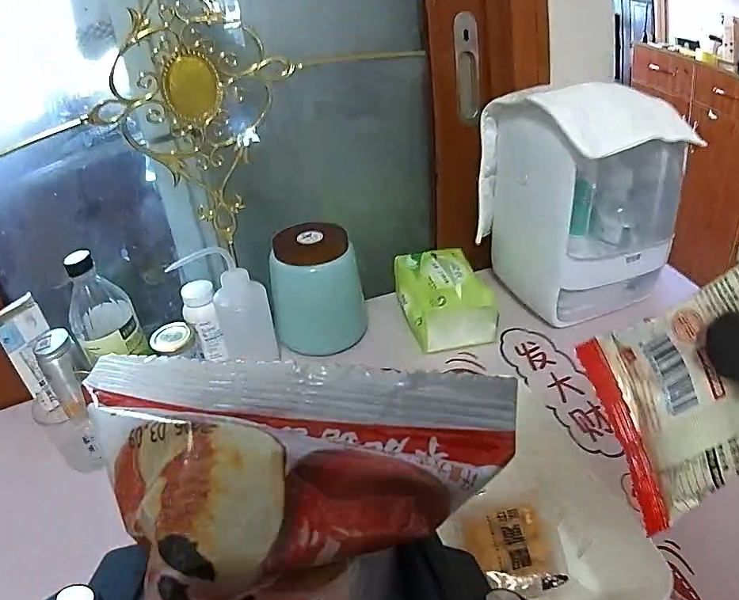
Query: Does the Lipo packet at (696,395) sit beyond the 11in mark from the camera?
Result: no
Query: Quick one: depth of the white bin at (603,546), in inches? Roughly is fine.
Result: Maybe 13in.
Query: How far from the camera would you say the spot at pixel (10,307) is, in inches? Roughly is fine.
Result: About 18in.
